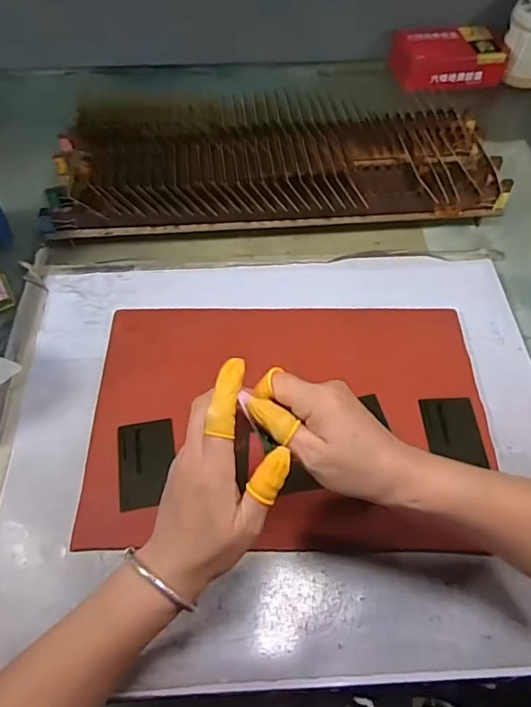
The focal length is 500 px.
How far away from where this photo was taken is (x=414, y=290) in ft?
1.967

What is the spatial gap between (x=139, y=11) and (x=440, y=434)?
1158mm

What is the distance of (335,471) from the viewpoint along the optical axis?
31.0 cm

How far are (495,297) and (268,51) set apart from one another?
3.374 feet

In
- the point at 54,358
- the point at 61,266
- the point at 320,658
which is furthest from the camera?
the point at 61,266

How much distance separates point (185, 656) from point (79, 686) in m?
0.117

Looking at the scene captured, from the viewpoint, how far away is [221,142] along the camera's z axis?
2.012 ft

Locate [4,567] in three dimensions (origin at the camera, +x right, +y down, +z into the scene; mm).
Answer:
(-225, 185, 434)

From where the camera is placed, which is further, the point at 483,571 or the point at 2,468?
the point at 2,468

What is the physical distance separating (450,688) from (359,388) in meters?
0.302

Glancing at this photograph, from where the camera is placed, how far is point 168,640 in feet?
1.309

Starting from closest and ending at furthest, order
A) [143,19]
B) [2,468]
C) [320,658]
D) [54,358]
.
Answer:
[320,658] → [2,468] → [54,358] → [143,19]

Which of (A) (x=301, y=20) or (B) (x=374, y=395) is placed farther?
(A) (x=301, y=20)

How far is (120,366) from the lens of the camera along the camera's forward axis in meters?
0.536

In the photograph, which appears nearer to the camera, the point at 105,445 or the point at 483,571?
the point at 483,571

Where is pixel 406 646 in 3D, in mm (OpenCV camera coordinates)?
(111, 232, 398)

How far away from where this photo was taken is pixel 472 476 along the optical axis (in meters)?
0.316

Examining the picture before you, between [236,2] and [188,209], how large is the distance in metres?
0.925

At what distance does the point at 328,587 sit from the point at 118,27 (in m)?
1.185

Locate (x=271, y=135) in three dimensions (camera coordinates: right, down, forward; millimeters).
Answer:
(7, -273, 628)

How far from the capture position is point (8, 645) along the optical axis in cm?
40.1

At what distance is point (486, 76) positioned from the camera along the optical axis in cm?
83.1

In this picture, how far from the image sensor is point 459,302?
1.920 ft
